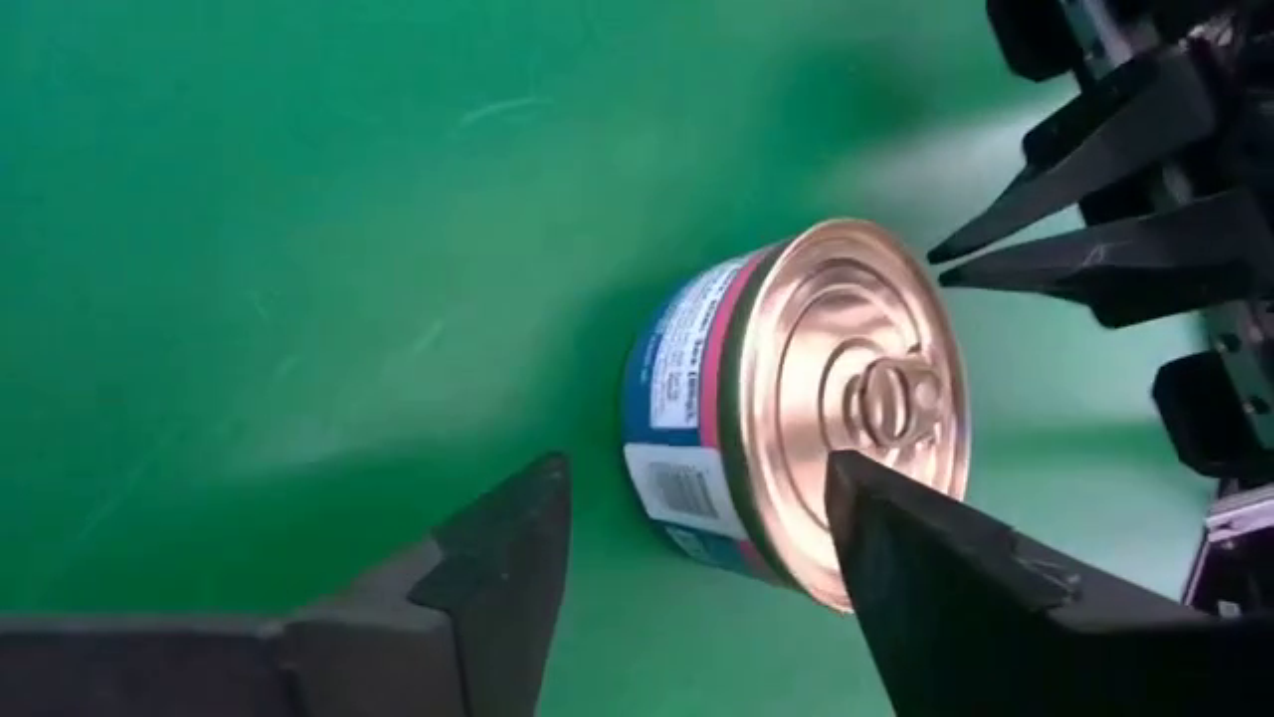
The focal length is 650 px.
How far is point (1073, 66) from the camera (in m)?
0.22
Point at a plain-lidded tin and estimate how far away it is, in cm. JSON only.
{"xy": [793, 361], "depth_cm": 12.5}
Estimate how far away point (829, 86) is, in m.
0.21
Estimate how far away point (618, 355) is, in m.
0.15
